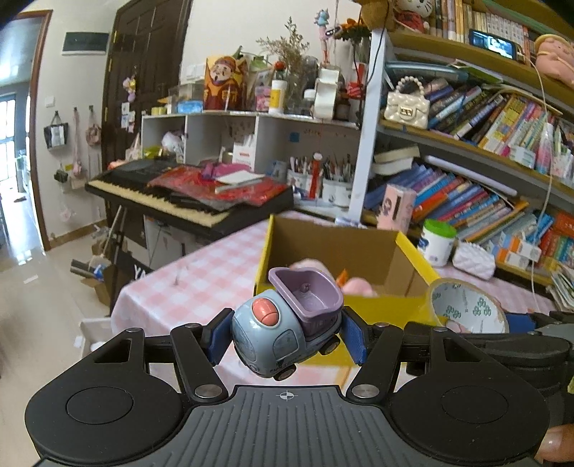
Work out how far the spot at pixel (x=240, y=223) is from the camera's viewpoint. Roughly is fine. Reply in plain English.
The camera is 70 cm from the spot at pixel (x=240, y=223).
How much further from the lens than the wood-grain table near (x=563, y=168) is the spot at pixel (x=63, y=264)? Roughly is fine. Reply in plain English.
I can't find the wood-grain table in this picture.
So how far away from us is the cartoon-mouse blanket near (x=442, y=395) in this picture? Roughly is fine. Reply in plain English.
I don't see a cartoon-mouse blanket.
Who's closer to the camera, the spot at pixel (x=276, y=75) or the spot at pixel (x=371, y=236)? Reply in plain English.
the spot at pixel (x=371, y=236)
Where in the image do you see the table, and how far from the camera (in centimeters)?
(x=200, y=287), 45 cm
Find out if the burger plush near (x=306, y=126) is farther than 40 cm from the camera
I can't spot any burger plush.
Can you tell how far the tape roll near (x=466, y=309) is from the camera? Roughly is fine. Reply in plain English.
It's 21 cm away.
